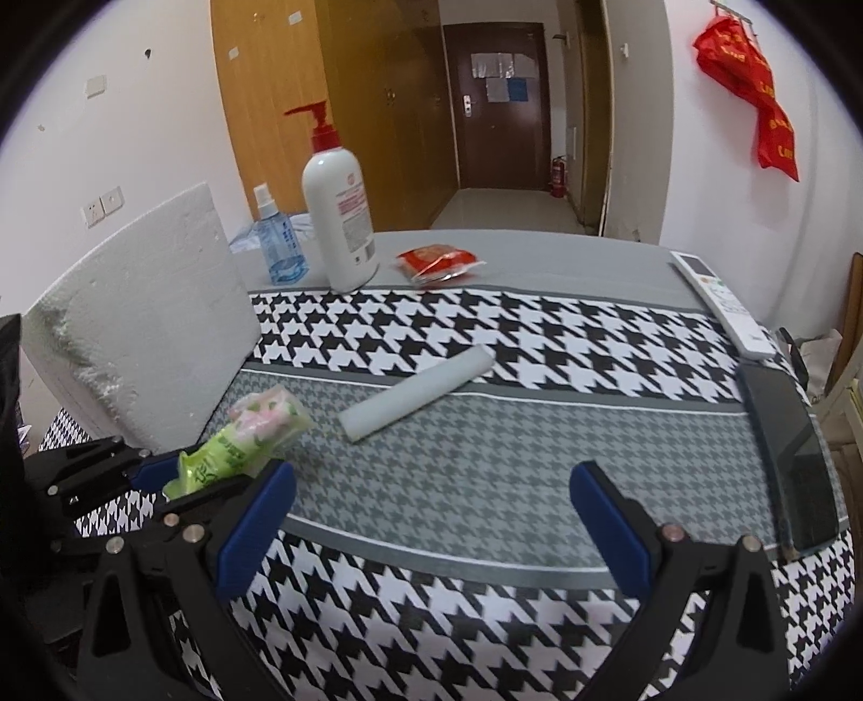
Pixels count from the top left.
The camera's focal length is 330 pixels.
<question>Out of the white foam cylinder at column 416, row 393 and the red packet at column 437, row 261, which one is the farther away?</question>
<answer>the red packet</answer>
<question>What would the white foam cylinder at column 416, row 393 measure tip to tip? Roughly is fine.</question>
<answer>4 inches</answer>
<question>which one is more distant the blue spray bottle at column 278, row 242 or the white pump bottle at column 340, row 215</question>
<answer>the blue spray bottle</answer>
